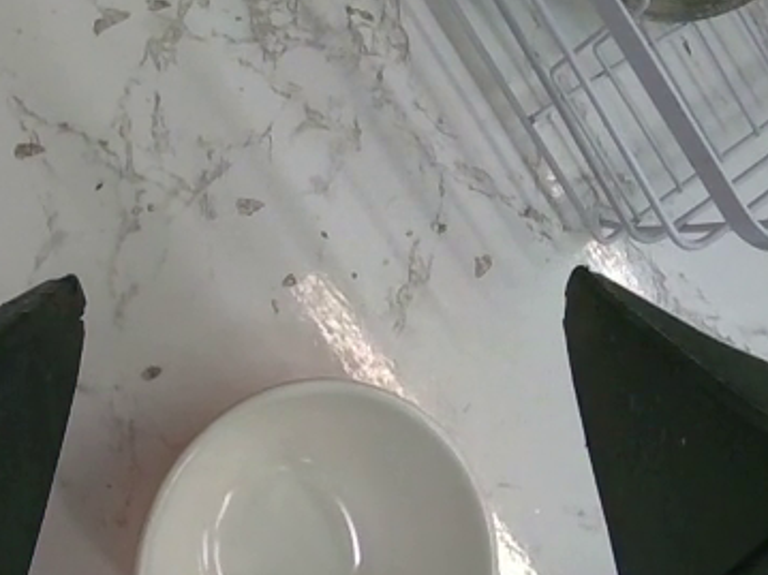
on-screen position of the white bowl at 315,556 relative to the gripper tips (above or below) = Below
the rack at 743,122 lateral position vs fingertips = Right by 0.213 meters
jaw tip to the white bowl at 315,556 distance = 0.197 meters
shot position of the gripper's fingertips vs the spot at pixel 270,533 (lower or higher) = Higher
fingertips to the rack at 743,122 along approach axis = 0.218 meters
